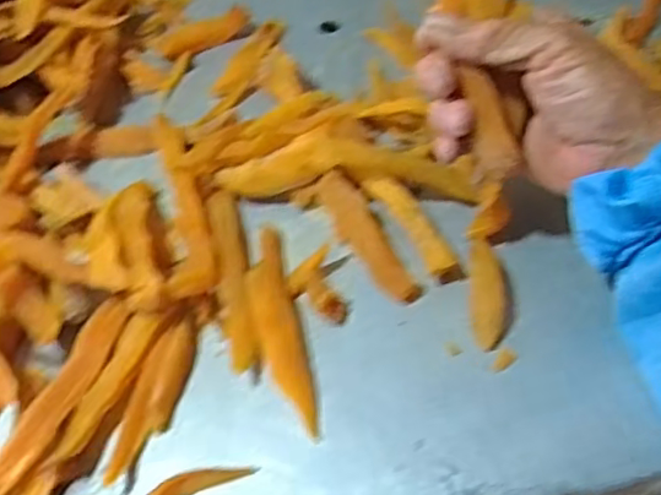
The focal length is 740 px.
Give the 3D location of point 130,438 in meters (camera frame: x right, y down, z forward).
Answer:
(-0.091, 0.087, 0.342)

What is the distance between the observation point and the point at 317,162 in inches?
15.73

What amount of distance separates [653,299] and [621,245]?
26mm

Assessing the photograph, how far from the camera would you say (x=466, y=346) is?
0.351 meters

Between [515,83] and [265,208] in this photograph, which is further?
[265,208]

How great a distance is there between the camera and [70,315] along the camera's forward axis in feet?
1.255

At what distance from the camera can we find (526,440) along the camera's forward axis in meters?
0.320

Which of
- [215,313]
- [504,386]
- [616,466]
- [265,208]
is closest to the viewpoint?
[616,466]

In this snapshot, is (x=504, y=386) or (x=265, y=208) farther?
(x=265, y=208)

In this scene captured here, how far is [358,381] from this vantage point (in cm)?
35.0

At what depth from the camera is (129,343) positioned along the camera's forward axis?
36.9 centimetres

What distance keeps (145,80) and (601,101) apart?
319 mm

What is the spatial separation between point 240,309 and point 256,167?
89 millimetres

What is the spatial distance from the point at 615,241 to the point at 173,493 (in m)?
0.221

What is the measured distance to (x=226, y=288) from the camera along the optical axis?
37.3 cm

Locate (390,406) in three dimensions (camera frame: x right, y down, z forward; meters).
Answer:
(0.028, 0.073, 0.340)

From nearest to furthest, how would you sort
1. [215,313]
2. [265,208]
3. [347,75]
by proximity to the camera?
[215,313] → [265,208] → [347,75]

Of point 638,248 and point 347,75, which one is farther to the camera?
point 347,75

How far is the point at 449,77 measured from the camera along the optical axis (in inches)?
13.21

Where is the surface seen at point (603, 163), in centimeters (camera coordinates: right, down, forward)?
(12.0, -3.7, 32.0)

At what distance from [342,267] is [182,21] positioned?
26.4 centimetres

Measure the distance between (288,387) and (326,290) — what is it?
58mm

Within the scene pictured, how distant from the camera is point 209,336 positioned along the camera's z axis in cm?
37.7
